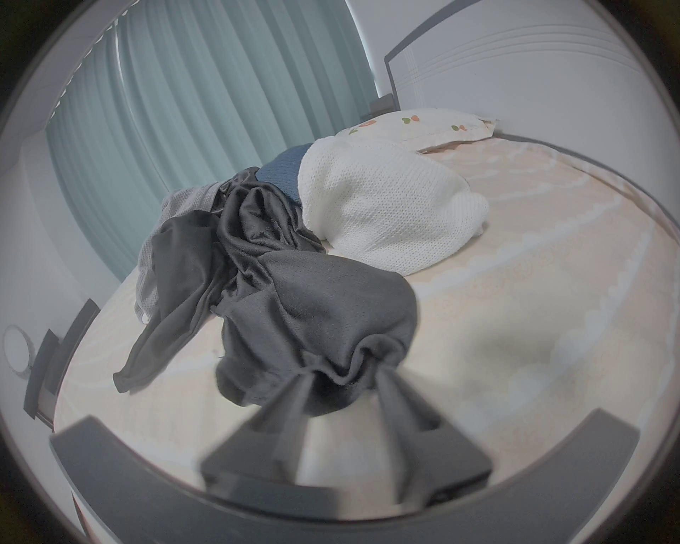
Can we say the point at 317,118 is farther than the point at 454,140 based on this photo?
Yes

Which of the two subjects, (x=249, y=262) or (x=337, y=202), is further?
(x=249, y=262)

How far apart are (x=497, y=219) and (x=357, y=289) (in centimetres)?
14.7

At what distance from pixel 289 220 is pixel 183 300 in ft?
0.431

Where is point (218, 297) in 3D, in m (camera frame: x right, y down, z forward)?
(-0.120, 0.025, 0.161)

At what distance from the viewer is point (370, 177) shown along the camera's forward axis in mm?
111

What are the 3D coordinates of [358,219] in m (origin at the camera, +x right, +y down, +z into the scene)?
(0.014, -0.038, 0.127)

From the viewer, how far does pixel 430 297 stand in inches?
4.12

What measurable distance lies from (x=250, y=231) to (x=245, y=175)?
0.139 m

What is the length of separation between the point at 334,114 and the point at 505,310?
1.462 m

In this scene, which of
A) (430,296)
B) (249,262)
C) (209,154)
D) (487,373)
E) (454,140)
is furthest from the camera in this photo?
(209,154)

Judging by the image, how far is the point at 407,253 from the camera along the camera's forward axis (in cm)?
12.1

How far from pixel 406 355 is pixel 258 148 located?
1.436 meters

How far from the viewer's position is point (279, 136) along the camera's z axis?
40.35 inches

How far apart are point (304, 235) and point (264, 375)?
0.116m

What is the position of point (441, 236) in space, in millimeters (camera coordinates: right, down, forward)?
(70, -25, 115)

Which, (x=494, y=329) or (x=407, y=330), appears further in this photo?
(x=407, y=330)

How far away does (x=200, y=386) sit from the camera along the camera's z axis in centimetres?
10.3

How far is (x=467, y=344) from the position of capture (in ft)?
0.252

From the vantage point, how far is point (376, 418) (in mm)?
68

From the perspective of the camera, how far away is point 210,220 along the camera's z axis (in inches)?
7.67

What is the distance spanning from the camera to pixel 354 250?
0.469ft

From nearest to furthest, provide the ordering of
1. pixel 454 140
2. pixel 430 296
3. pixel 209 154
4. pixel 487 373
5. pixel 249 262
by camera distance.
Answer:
pixel 487 373
pixel 430 296
pixel 249 262
pixel 454 140
pixel 209 154
